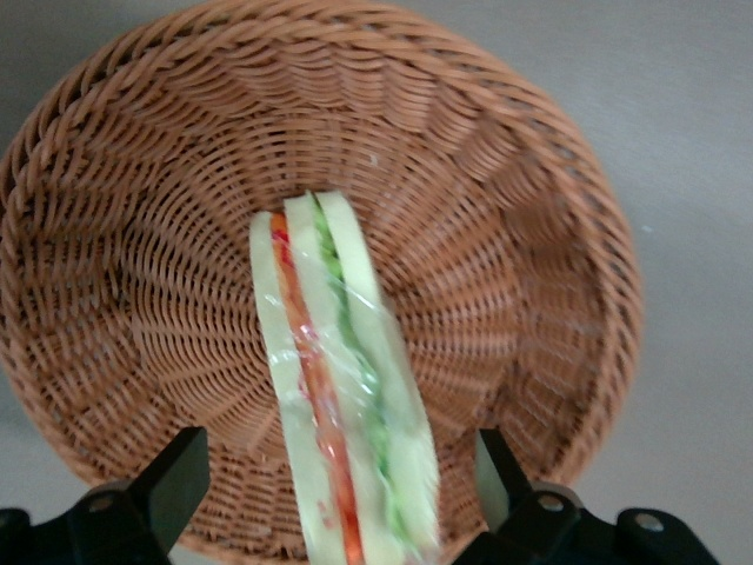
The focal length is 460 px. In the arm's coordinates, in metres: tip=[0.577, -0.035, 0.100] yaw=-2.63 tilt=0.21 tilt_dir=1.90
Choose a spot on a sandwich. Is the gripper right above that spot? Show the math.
Sandwich: at (359, 444)
Where the gripper would land: (345, 434)
Error right in the picture ≈ 0.005 m
Error up in the picture ≈ -0.002 m
Picture right, in the arm's axes = (cos(yaw), sin(yaw)) = (cos(-2.63), sin(-2.63)) = (-0.872, -0.490)
Picture up, in the arm's axes = (-sin(yaw), cos(yaw)) = (0.490, -0.872)
Move = error right × picture right + error up × picture up = 0.005 × (-0.872, -0.490) + (-0.002) × (0.490, -0.872) = (-0.005, -0.001) m
New position = tip + move = (0.577, -0.035) + (-0.005, -0.001) = (0.572, -0.036) m
Distance to move = √((-0.005)² + (-0.001)²) = 0.005 m
Lined up (within 0.02 m)? 0.005 < 0.02, so yes
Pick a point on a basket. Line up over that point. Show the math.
Basket: at (226, 108)
Where the gripper would land: (345, 434)
Error right in the picture ≈ -0.057 m
Error up in the picture ≈ 0.110 m
Picture right, in the arm's axes = (cos(yaw), sin(yaw)) = (cos(-2.63), sin(-2.63)) = (-0.872, -0.490)
Picture up, in the arm's axes = (-sin(yaw), cos(yaw)) = (0.490, -0.872)
Move = error right × picture right + error up × picture up = -0.057 × (-0.872, -0.490) + 0.110 × (0.490, -0.872) = (0.104, -0.068) m
New position = tip + move = (0.577, -0.035) + (0.104, -0.068) = (0.681, -0.103) m
Distance to move = √(0.104² + (-0.068)²) = 0.124 m
Lined up before moving (within 0.02 m)? 0.124 ≥ 0.02, so no
